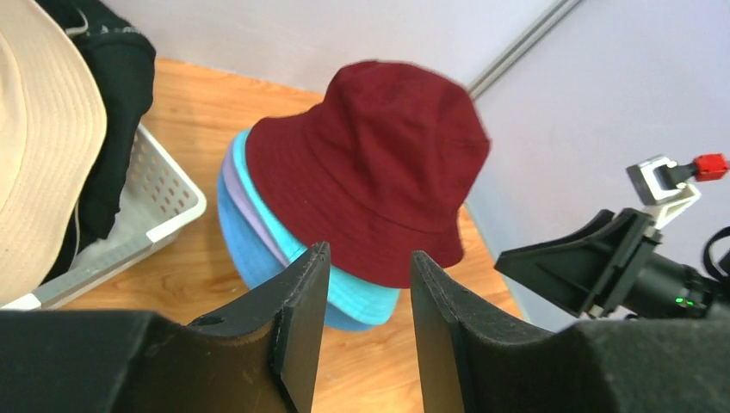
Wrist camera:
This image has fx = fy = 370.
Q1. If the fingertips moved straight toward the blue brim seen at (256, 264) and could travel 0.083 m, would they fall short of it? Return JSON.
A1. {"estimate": true}

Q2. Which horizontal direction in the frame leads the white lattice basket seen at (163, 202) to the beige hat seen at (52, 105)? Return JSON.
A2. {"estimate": "left"}

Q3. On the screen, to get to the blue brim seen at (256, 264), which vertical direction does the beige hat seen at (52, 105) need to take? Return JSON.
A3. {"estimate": "down"}

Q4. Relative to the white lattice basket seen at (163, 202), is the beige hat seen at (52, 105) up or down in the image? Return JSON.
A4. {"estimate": "up"}

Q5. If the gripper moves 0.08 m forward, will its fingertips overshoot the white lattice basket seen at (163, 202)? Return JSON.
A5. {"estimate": false}

